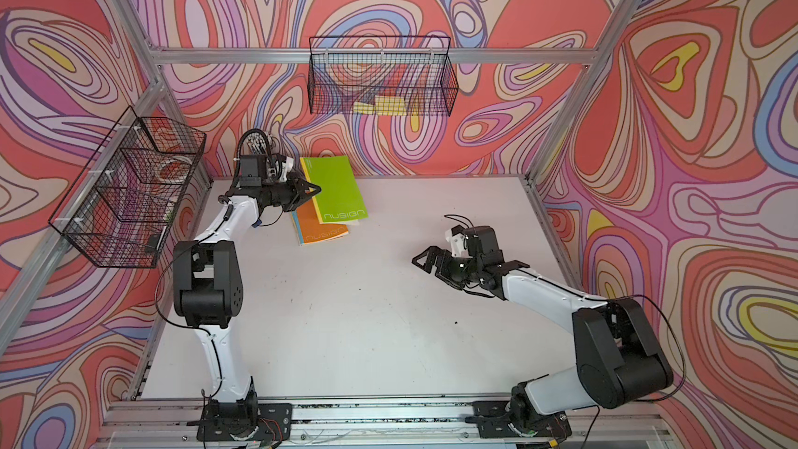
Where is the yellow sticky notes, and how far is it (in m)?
(394, 106), 0.838 m
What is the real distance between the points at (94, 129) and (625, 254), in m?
1.262
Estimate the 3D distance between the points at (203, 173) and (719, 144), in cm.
133.7
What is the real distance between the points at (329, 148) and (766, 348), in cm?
106.7
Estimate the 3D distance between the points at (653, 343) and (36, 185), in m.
0.986
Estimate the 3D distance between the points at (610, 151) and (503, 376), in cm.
63.2
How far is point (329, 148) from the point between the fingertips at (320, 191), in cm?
29.4
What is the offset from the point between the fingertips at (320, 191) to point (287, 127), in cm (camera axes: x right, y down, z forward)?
-12.5, -21.6, 17.5
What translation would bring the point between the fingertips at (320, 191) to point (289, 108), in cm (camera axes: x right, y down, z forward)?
-11.0, -26.5, 13.2
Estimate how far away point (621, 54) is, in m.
0.856
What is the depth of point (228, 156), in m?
1.183
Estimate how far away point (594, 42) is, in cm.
89.9
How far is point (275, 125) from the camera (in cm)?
110.0
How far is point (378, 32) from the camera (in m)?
0.894
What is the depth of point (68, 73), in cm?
66.5
